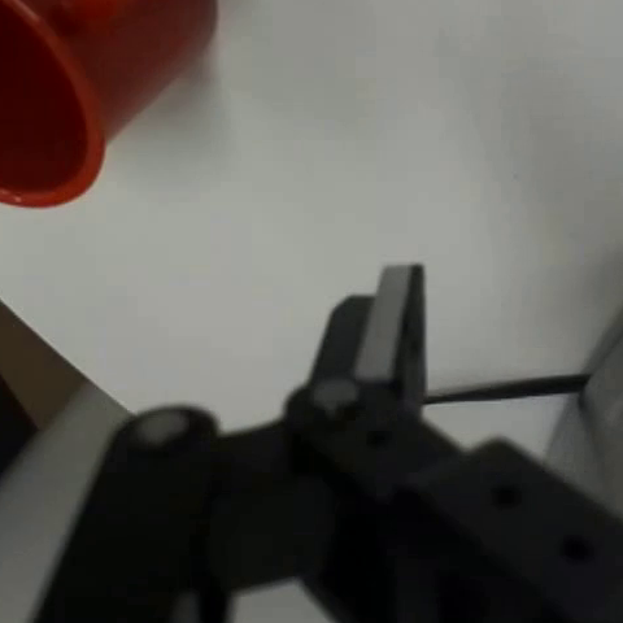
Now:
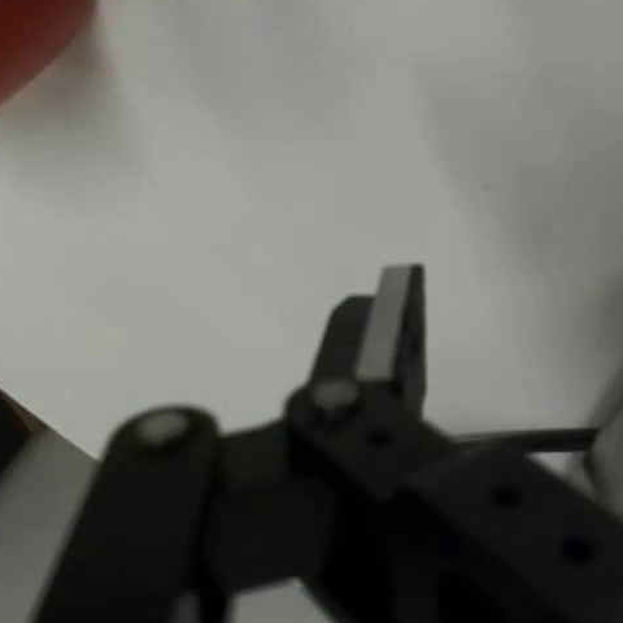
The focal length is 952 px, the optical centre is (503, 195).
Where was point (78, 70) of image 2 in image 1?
[194, 85]
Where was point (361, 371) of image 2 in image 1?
on the gripper
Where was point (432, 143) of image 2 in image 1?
[473, 141]
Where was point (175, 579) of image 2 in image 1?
on the gripper
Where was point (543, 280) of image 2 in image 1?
[552, 249]
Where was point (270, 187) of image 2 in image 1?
[338, 176]
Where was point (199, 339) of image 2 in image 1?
[260, 306]
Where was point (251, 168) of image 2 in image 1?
[324, 160]
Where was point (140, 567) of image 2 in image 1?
on the gripper
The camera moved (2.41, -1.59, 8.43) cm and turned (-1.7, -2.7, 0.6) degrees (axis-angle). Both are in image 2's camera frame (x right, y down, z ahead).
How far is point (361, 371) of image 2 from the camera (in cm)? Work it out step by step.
Same point in image 1: it moves with the camera, so can't triangulate
Depth ≈ 12.3 cm
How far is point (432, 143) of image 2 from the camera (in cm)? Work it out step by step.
Same point in image 1: (473, 141)
Lens distortion: small
Corrected for the turn = (473, 141) rotated by (1.7, 2.7, -0.6) degrees = (517, 113)
Shift in x = 517 - 432 = 85 px
Pixels from centre = 517 - 503 = 14 px
Depth = (focal length × move right - pixels from centre × move ahead) / shift = (952 × 2.41 - 14 × 8.43) / 85 = (2294.32 - 118.02) / 85 = 2176.3 / 85 = 25.6 cm
